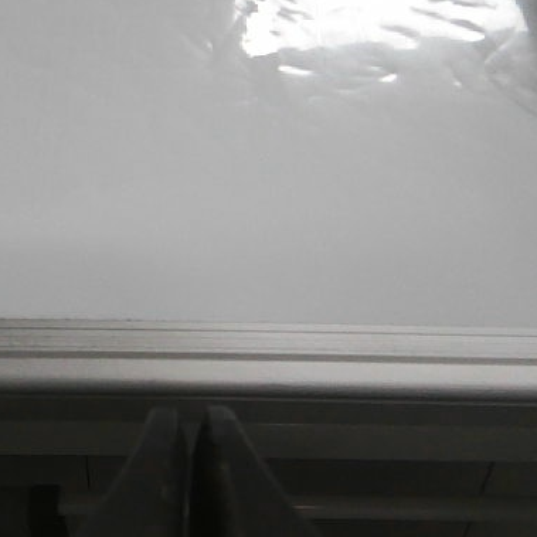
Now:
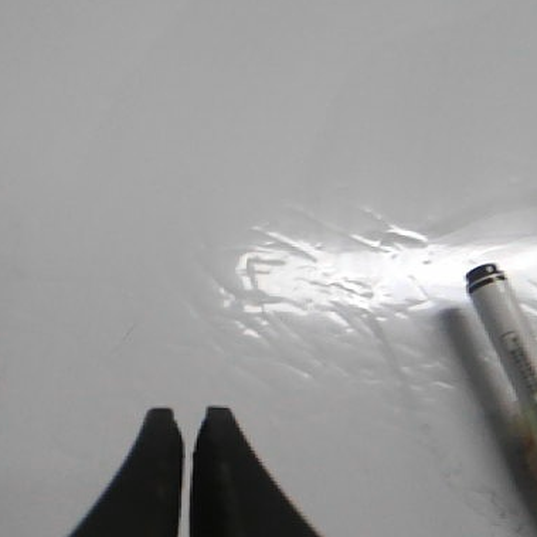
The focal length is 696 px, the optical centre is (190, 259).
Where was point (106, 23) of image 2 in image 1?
out of view
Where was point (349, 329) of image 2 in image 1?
out of view
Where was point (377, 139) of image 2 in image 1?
out of view
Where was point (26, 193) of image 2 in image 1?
out of view
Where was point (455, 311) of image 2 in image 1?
out of view
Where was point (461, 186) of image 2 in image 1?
out of view
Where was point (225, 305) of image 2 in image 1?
out of view
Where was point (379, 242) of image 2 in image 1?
out of view
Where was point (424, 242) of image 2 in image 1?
out of view
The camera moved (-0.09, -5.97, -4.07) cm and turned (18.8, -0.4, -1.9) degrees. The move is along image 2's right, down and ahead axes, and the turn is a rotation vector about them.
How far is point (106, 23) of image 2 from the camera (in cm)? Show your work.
Match in image 1: out of view, so can't triangulate
Depth: about 34.5 cm
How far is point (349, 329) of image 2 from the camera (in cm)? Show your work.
Match in image 1: out of view, so can't triangulate
Depth: about 27.7 cm
